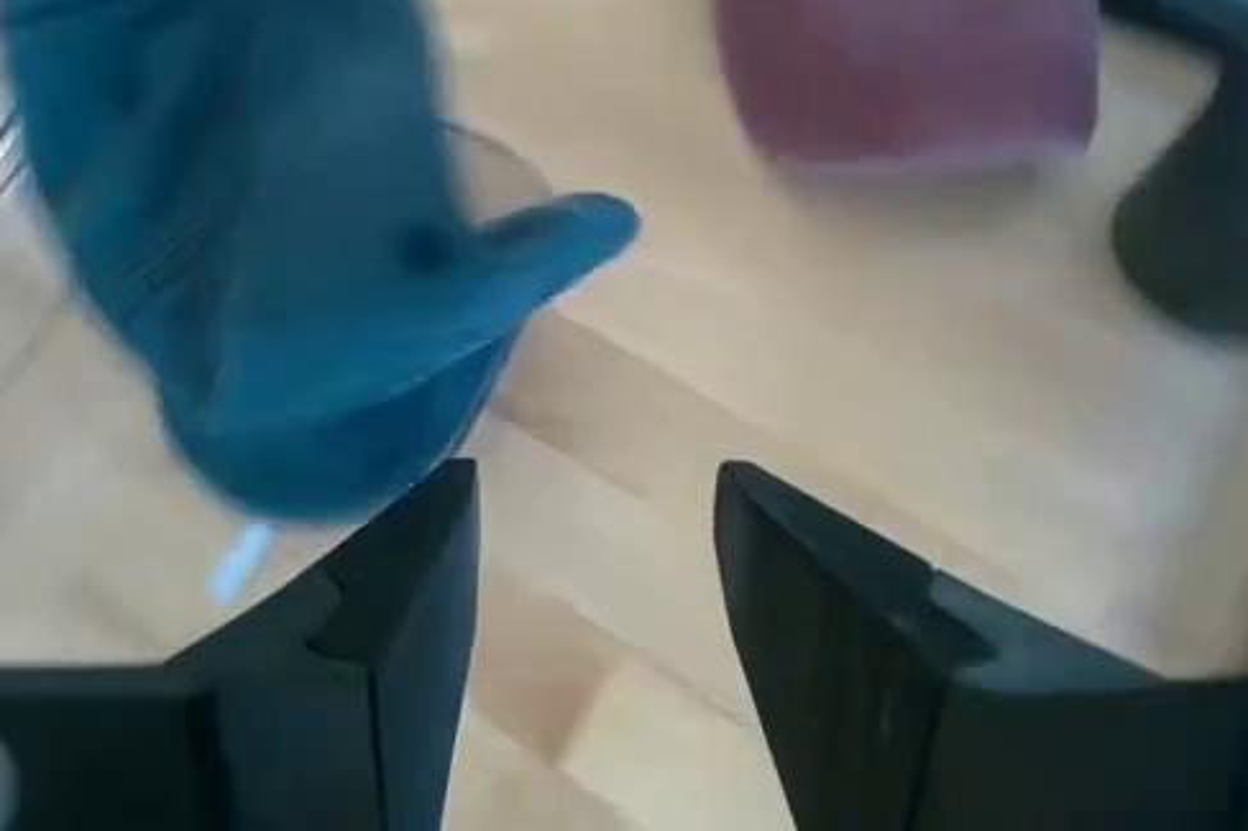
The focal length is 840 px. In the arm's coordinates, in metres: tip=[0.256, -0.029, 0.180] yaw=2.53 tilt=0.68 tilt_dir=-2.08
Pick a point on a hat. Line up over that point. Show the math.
Hat: pixel (254, 246)
Going straight down, the gripper lands at: (605, 596)
Gap right in the image ≈ -0.067 m
Gap up in the image ≈ 0.058 m
Image right, in the arm's axes = (cos(yaw), sin(yaw)) = (cos(2.53), sin(2.53)) = (-0.819, 0.574)
Image up, in the arm's axes = (-sin(yaw), cos(yaw)) = (-0.574, -0.819)
Move = gap right * image right + gap up * image up = -0.067 * (-0.819, 0.574) + 0.058 * (-0.574, -0.819) = (0.022, -0.086) m
New position = tip + move = (0.256, -0.029) + (0.022, -0.086) = (0.278, -0.115) m
Length of the move = sqrt(0.022^2 + (-0.086)^2) = 0.089 m
Lined up already (within 0.02 m)? 0.089 >= 0.02, so no
